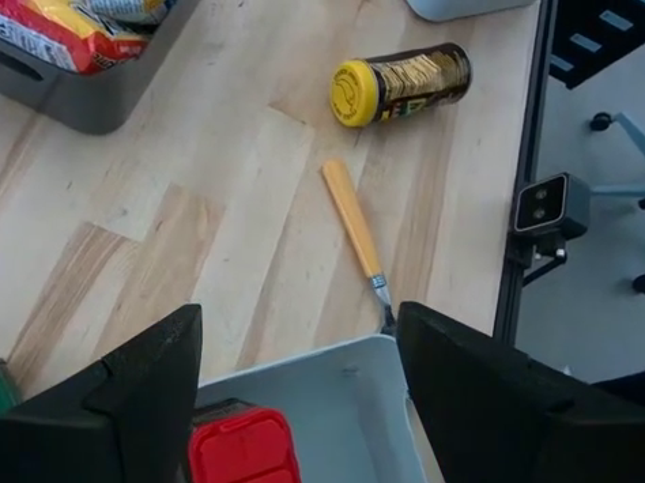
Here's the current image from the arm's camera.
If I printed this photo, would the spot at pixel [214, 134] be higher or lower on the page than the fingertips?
higher

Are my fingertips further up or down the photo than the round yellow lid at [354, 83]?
down

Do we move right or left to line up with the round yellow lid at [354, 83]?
right

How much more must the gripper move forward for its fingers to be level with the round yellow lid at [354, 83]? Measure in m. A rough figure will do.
0.25 m

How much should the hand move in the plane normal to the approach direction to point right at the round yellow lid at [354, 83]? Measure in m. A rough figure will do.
0.06 m right and 0.06 m up

